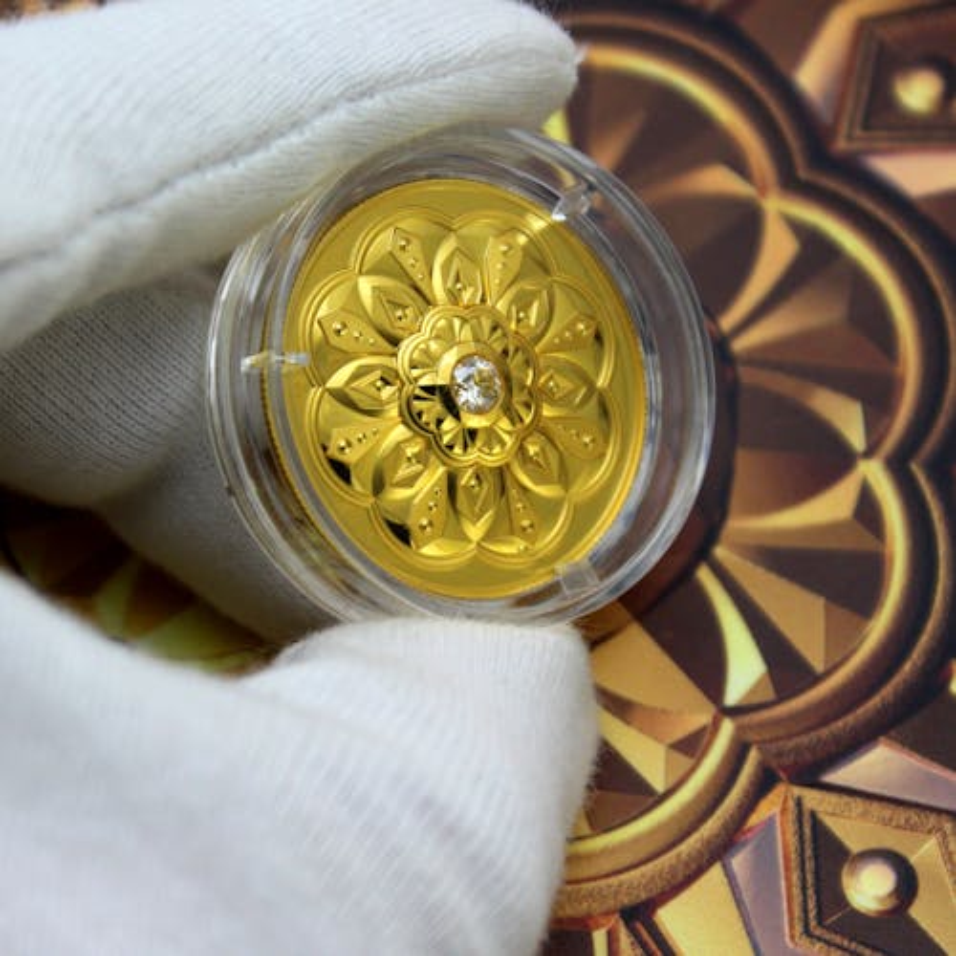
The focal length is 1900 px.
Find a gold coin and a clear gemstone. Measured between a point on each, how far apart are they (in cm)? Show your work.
Gold coin: pixel (459, 391), depth: about 13.3 cm
Clear gemstone: pixel (477, 385), depth: about 13.3 cm
Gap in the image plane: about 0.1 cm
Depth gap = 13.3 - 13.3 = 0.0 cm
Distance = sqrt(gap in the image plane^2 + depth gap^2) = sqrt(0.1^2 + 0.0^2) = 0.1 cm
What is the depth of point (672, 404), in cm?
14.1
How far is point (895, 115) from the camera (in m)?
0.15
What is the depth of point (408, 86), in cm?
12.3
